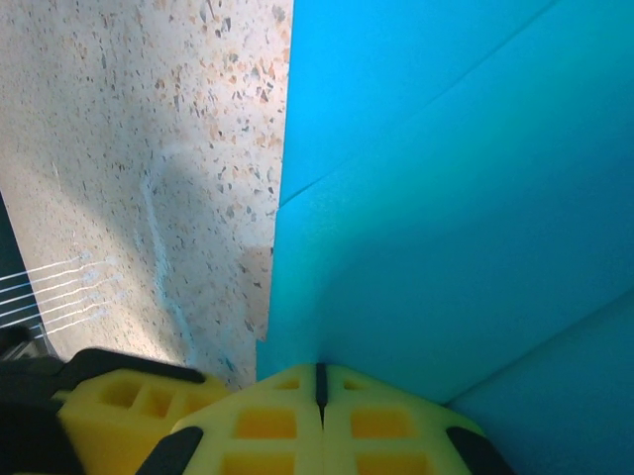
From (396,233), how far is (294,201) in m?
0.03

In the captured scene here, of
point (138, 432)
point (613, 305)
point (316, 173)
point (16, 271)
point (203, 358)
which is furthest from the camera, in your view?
point (16, 271)

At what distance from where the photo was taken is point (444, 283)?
0.06 meters

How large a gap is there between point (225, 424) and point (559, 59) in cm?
7.0

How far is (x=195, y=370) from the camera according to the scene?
124 millimetres

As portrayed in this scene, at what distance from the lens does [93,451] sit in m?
0.10

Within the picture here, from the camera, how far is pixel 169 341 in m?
0.17

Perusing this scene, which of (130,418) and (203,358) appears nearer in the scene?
(130,418)

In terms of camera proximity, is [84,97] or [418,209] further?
[84,97]

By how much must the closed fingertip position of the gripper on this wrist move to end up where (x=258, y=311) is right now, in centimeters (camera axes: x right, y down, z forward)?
(-1.8, -1.5, 1.7)

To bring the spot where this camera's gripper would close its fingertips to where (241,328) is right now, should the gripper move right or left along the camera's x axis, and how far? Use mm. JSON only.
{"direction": "left", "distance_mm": 25}

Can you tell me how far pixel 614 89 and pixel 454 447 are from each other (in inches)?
1.99

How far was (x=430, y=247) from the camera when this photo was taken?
0.06 meters

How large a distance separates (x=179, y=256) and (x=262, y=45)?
0.08 metres

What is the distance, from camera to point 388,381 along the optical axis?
7.9cm

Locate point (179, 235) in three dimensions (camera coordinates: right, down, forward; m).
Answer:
(-0.048, -0.002, 0.134)

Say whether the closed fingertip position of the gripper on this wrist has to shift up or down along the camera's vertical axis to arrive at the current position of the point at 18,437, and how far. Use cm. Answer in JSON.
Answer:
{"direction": "down", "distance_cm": 1.7}

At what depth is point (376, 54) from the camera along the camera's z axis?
6.1 cm

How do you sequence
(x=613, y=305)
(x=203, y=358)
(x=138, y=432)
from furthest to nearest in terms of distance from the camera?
(x=203, y=358) > (x=138, y=432) > (x=613, y=305)

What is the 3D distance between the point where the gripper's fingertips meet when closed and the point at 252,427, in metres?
0.03

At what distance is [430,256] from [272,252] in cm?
4.4

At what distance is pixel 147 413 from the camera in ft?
0.35

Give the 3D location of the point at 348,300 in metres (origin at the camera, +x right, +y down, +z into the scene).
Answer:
(0.006, 0.012, 0.080)

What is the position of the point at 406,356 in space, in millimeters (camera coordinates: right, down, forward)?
(17, 22, 73)

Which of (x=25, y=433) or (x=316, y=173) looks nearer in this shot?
(x=316, y=173)

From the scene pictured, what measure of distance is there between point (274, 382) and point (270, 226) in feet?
0.12

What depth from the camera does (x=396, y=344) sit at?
74 millimetres
